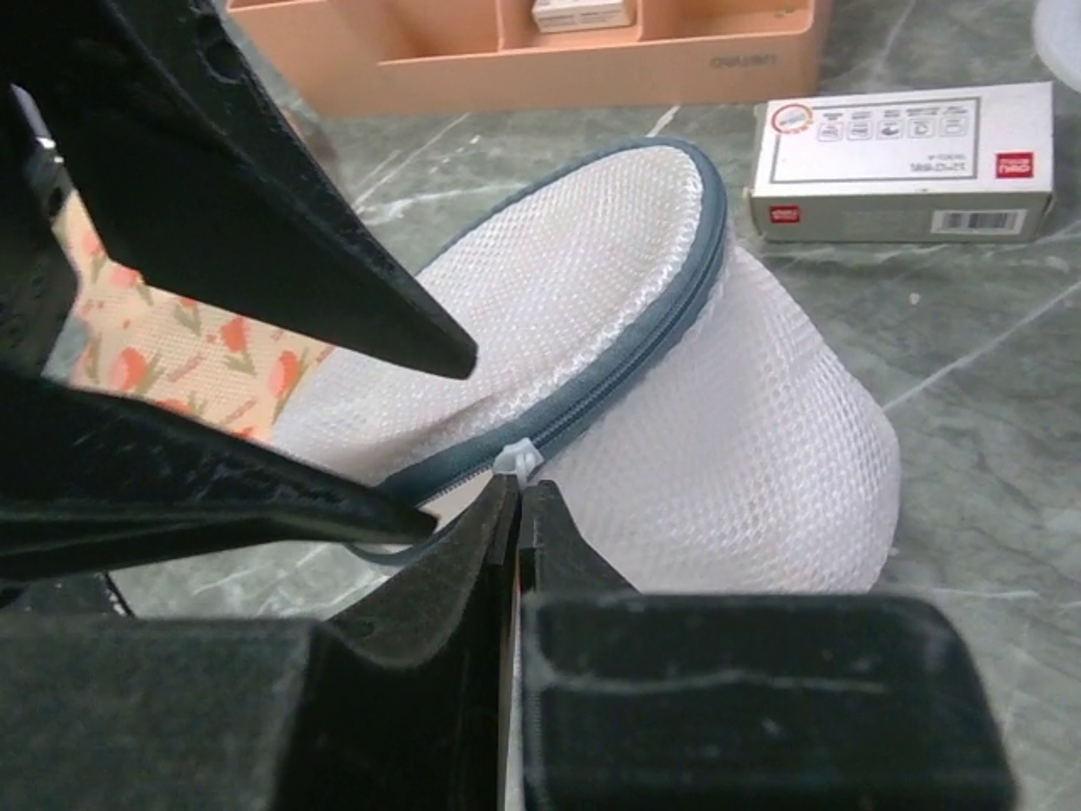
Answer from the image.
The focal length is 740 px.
Q: How wide must the gripper open to fit around the small white box located at <885, 168>? Use inches. Tell me briefly.
A: 2.4 inches wide.
Q: Which lies at a shorter distance from the camera: the small white box located at <885, 168> or the laundry bag located at <662, 392>? Answer in a sentence.
A: The laundry bag is the nearer one.
